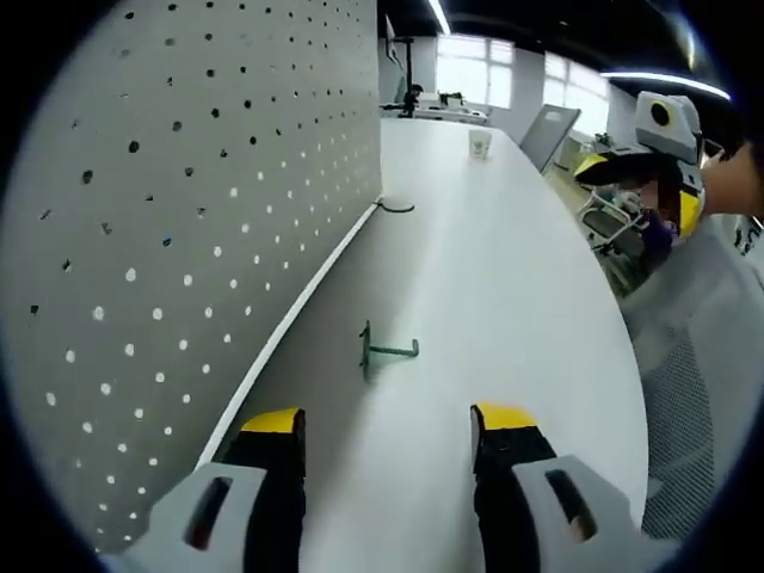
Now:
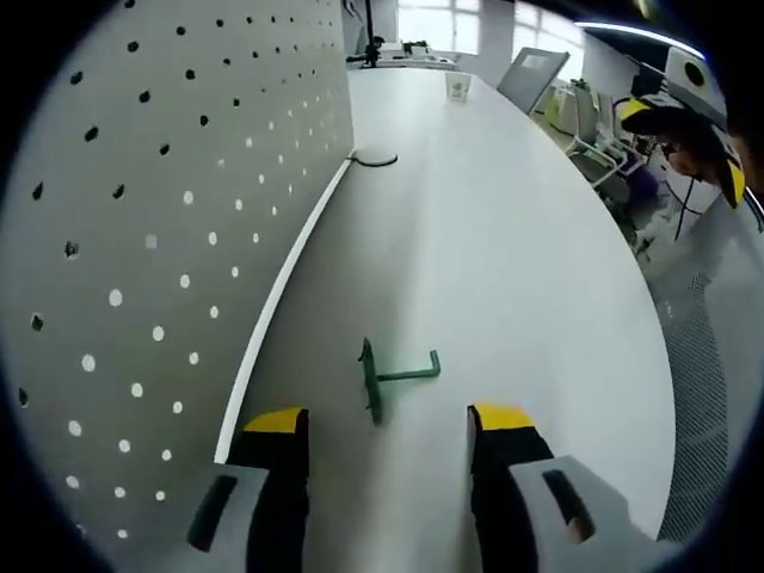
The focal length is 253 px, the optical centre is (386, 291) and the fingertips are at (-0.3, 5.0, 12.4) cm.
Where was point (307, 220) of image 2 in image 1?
[328, 257]
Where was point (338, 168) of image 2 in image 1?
[364, 211]
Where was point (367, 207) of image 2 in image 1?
[384, 244]
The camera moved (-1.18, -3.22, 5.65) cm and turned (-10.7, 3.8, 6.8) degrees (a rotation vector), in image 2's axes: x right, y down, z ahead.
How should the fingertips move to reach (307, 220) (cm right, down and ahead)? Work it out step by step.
Match in image 1: (328, 257)
Lens distortion: too large to triangulate
Depth by eye ≈ 19.9 cm
Right of the camera ≈ -6.6 cm
Down from the camera ≈ -6.0 cm
From the fingertips = (right, down, depth) - fingertips = (-6.6, -6.0, 19.9) - (-0.3, 5.0, 12.4) = (-6.3, -11.0, 7.5) cm
Would closing now pinch that exact spot? no
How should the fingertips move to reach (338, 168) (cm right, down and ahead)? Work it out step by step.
Match in image 1: (364, 211)
Lens distortion: too large to triangulate
Depth by eye ≈ 24.9 cm
Right of the camera ≈ -5.2 cm
Down from the camera ≈ -13.4 cm
From the fingertips = (right, down, depth) - fingertips = (-5.2, -13.4, 24.9) - (-0.3, 5.0, 12.4) = (-4.9, -18.4, 12.5) cm
Would closing now pinch that exact spot? no
